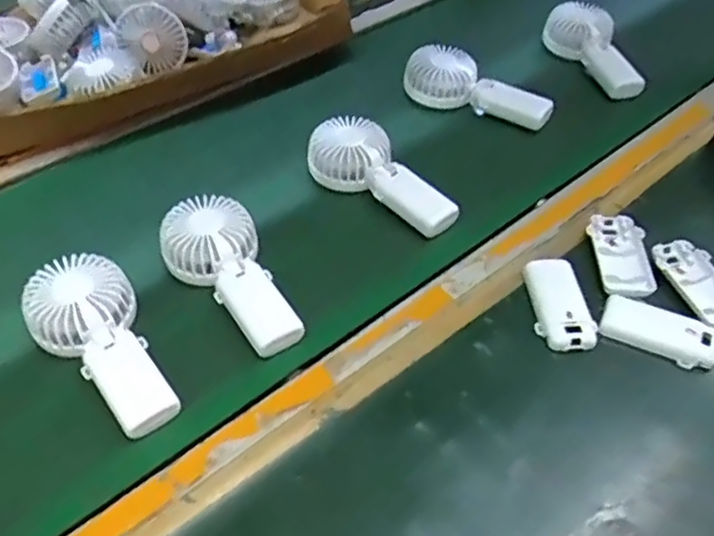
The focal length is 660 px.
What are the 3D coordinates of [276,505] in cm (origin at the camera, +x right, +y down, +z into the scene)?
(-5.6, 16.6, 46.0)

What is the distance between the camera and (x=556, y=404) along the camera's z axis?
0.523 metres

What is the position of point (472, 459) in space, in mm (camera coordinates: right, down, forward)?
(86, 142, 490)

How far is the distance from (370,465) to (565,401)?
165mm

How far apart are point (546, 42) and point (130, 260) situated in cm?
67.5

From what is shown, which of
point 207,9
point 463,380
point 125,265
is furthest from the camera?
point 207,9

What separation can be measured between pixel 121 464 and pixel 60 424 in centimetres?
6.5

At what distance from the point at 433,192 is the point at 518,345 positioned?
0.594ft

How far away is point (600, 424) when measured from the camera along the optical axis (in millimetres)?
512

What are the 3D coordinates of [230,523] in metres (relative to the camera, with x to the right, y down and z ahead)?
(-0.086, 0.175, 0.450)

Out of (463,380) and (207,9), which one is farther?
(207,9)

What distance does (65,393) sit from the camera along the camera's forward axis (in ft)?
1.926

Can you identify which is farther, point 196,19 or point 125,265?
point 196,19

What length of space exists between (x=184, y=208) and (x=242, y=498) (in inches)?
11.31

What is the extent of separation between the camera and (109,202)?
816 mm

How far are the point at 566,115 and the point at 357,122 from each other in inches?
20.11

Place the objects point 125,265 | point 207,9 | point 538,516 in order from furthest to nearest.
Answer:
point 207,9 > point 125,265 > point 538,516

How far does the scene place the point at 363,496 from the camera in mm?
472

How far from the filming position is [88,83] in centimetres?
78.4

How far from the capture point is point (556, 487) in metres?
0.476

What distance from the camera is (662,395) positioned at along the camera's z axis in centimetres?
53.2

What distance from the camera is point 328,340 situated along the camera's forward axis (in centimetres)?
73.1

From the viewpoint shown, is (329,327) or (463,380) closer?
(463,380)
